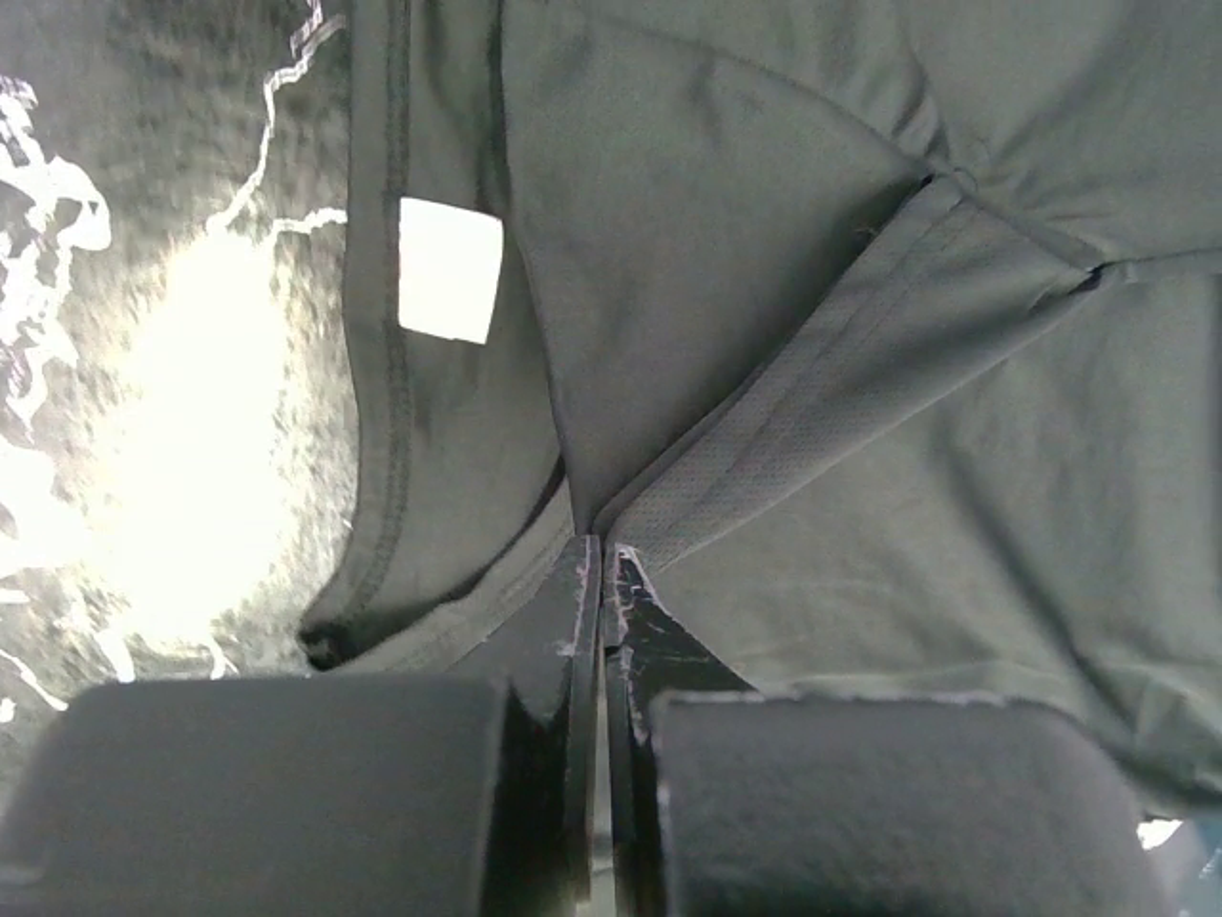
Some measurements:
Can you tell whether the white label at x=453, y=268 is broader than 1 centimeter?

Yes.

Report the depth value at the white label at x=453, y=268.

About 19 centimeters.

